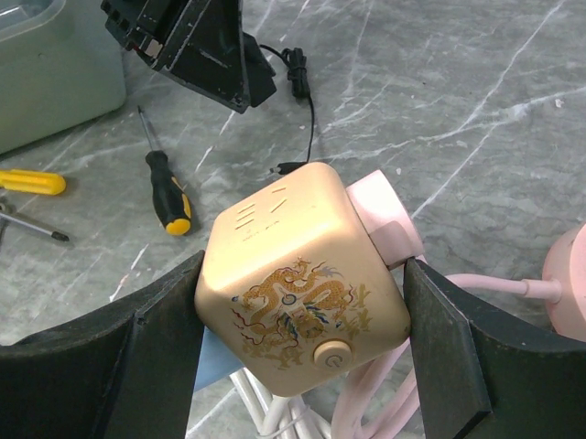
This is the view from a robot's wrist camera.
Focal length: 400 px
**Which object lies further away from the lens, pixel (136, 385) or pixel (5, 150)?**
pixel (5, 150)

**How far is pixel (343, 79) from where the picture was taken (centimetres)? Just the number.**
35.6

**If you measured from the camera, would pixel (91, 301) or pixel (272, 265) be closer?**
pixel (272, 265)

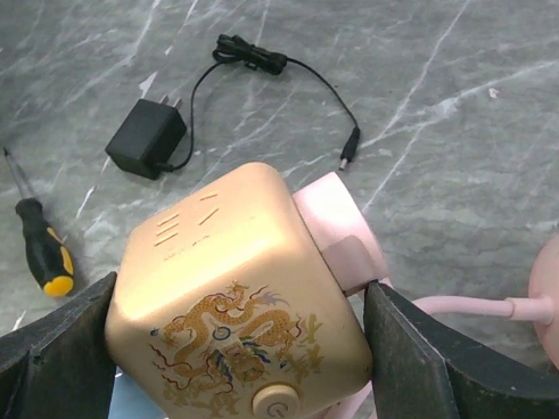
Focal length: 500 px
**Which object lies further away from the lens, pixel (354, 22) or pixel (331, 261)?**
pixel (354, 22)

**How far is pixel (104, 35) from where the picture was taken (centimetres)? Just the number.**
44.7

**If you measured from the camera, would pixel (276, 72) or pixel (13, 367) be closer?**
pixel (13, 367)

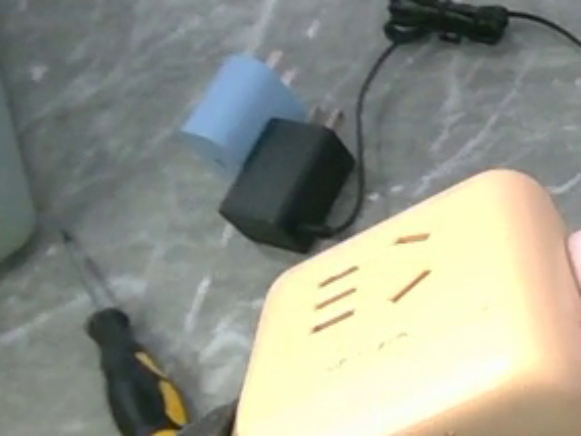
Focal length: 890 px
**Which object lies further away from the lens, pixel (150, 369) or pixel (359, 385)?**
pixel (150, 369)

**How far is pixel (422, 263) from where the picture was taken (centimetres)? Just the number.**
13.6

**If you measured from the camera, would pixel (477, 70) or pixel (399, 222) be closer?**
pixel (399, 222)

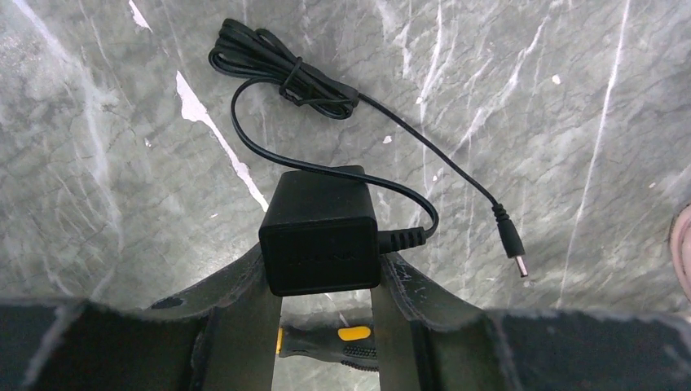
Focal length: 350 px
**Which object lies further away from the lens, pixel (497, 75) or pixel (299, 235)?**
pixel (497, 75)

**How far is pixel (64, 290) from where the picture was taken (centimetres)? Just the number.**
17.6

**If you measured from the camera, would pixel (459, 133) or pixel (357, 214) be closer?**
pixel (357, 214)

